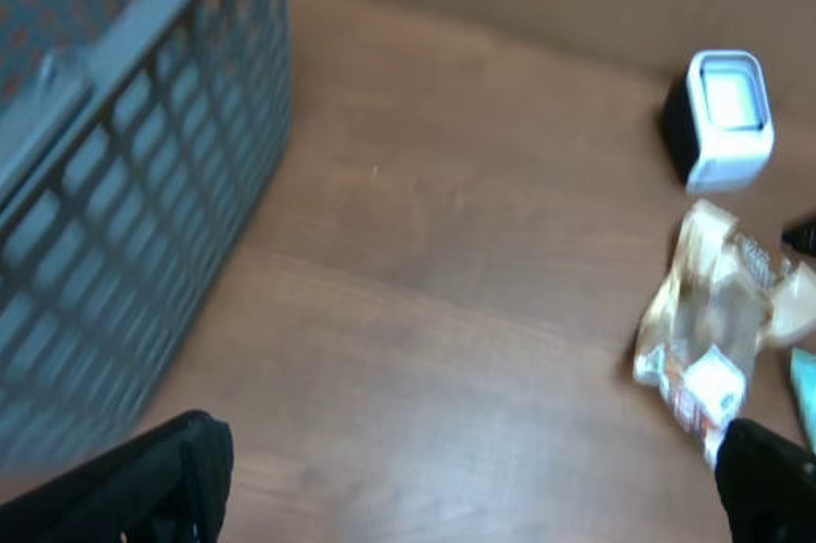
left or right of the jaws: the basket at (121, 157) Left.
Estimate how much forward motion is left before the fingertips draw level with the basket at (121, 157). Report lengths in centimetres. Something like 16.2 centimetres.
